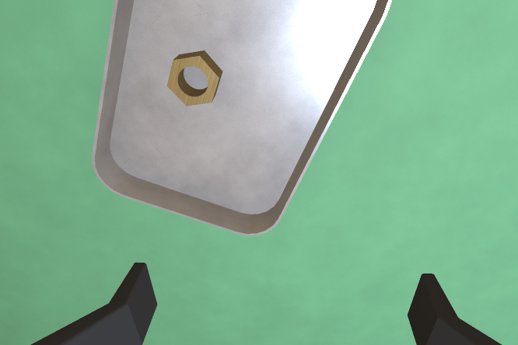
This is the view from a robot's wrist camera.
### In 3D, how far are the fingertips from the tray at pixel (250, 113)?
0.229 m

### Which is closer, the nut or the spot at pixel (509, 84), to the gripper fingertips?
the nut

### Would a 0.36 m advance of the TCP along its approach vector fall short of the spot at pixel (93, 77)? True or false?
false

